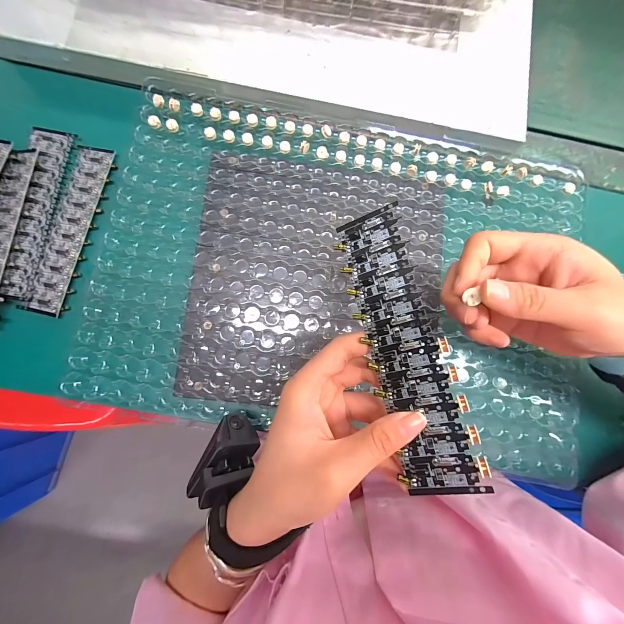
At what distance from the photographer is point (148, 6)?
267mm

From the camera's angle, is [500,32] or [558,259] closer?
[558,259]

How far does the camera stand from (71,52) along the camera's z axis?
0.840 feet

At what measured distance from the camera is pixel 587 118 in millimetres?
303

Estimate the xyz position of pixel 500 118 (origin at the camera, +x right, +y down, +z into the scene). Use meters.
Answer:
(0.187, -0.191, 0.272)

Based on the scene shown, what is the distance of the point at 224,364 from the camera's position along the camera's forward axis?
0.235 metres

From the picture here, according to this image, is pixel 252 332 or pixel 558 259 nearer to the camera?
pixel 558 259

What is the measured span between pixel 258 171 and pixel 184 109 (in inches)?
3.71

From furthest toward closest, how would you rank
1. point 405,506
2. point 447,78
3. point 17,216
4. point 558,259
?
point 447,78 > point 17,216 > point 405,506 > point 558,259

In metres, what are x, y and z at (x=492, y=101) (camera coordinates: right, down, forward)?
(0.182, -0.212, 0.277)

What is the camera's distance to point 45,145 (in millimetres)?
263

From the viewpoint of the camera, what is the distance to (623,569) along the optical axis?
0.151 m

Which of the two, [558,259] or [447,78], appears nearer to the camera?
[558,259]

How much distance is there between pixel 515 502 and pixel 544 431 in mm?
76

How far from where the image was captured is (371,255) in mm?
173

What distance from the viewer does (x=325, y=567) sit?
0.191 meters

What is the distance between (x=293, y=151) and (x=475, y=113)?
7.23 inches

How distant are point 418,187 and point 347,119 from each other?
0.313 ft

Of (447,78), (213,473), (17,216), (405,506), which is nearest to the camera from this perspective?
(213,473)

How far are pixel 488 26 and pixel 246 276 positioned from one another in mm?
360

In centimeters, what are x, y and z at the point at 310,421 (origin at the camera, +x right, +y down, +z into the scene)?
(-0.1, 6.0, 15.1)

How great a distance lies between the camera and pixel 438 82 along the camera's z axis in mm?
276

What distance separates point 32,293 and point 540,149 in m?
0.526
